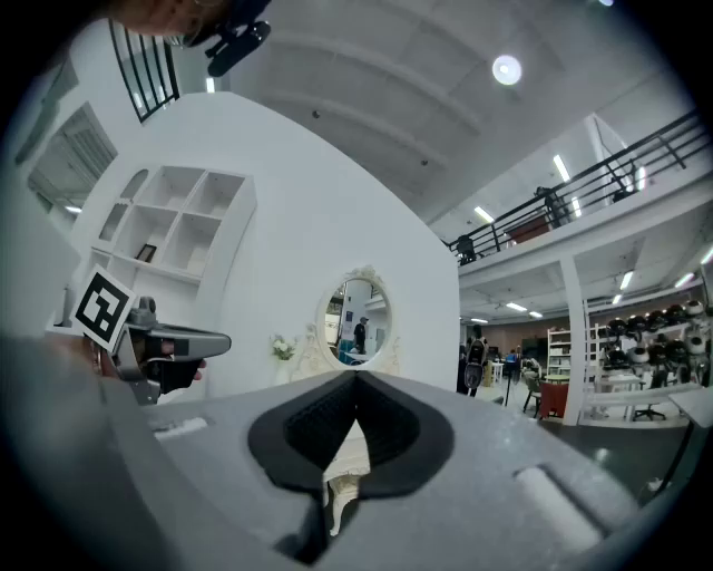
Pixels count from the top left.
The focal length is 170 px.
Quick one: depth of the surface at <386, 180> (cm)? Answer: 471
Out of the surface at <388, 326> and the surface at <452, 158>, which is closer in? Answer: surface at <388, 326>
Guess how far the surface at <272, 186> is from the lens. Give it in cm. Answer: 104
